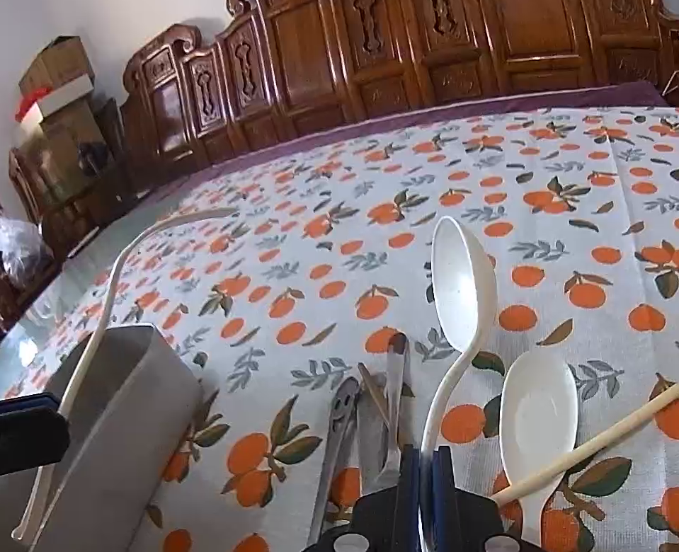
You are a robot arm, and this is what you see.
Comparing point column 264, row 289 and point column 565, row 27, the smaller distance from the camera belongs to point column 264, row 289.
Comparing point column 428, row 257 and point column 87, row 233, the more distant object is point column 87, row 233.
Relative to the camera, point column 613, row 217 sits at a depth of 10.3 inches.
